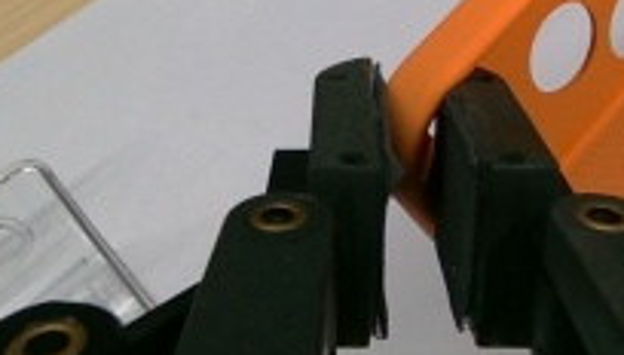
Quick one: depth of the spot at (481, 136) (millimetres)?
=> Seen from the camera, the spot at (481, 136) lies at a depth of 86 millimetres.
What is the distance between the camera and the spot at (386, 264) (millimetres)?
=> Relative to the camera, the spot at (386, 264) sits at a depth of 289 millimetres.
Please report the distance between the lens and the spot at (542, 335). In millimetres, please.
=> Relative to the camera, the spot at (542, 335) sits at a depth of 81 millimetres.
Between the spot at (530, 13) and the spot at (215, 200), which is nearer the lens?
=> Comparing the spot at (215, 200) with the spot at (530, 13), the nearer to the camera is the spot at (530, 13).
